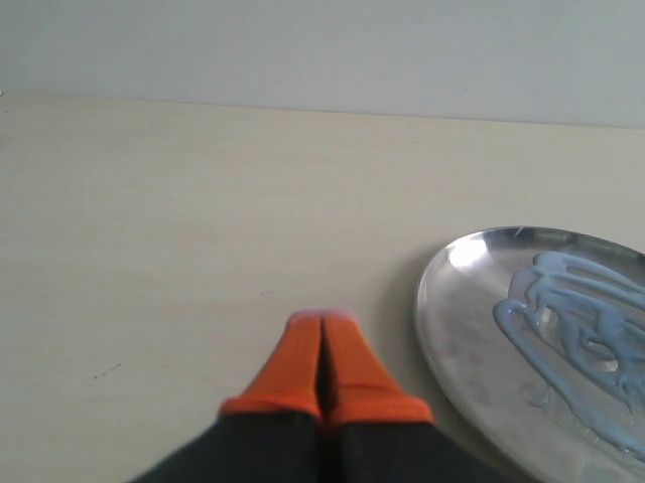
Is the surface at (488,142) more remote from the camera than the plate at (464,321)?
yep

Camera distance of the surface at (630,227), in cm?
I'd estimate 48.1 cm.

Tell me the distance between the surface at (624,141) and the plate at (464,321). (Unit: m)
That's roughly 0.439 m.

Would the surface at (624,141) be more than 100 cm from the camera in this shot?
nope

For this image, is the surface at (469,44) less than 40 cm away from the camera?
nope

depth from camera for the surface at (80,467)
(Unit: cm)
That's 26.1 cm.

